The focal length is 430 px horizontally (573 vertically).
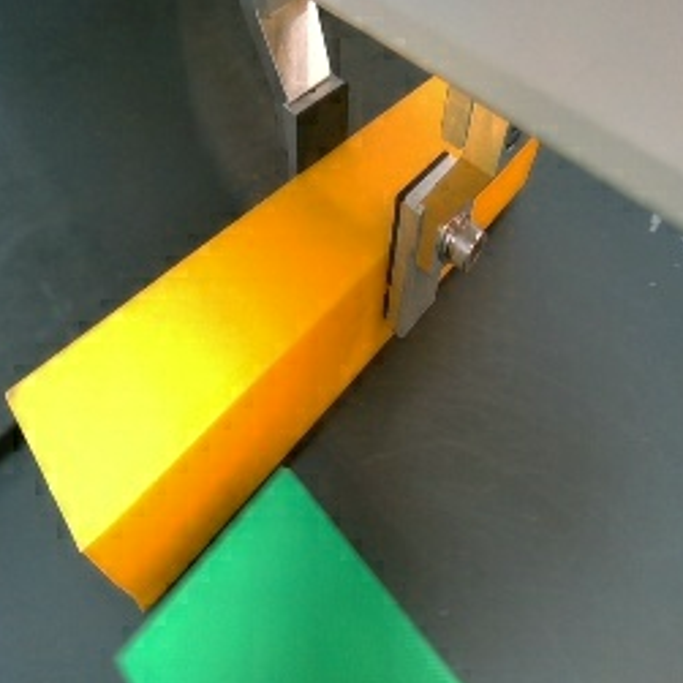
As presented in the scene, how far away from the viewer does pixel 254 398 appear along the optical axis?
98mm

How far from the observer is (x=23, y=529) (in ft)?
0.413

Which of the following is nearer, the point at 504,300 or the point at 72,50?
the point at 72,50

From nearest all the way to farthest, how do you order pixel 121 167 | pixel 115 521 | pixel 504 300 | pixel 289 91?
pixel 115 521 → pixel 289 91 → pixel 121 167 → pixel 504 300

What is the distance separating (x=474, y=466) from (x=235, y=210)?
11.7cm

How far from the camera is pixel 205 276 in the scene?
10.9cm

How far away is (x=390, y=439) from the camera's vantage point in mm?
144

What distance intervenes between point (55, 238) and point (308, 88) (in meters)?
0.092

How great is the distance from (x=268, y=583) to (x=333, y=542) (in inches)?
0.62

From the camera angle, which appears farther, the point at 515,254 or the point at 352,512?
the point at 515,254

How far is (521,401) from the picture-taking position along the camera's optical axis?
15.2 centimetres

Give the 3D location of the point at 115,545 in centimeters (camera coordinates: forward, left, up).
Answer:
(8.1, 4.4, -3.0)

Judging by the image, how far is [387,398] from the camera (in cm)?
15.2

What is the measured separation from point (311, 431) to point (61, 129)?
0.375 ft

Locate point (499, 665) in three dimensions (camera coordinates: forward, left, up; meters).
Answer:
(0.111, -0.041, -0.064)

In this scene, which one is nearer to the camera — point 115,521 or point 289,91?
point 115,521

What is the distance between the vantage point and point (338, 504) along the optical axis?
132mm

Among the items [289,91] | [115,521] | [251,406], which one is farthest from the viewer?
[289,91]

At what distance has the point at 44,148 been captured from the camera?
5.45 inches

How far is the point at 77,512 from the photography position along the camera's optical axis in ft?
0.256

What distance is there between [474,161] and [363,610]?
0.273 feet

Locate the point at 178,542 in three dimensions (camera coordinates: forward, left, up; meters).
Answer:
(0.101, 0.039, -0.036)

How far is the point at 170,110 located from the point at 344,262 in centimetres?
9.4
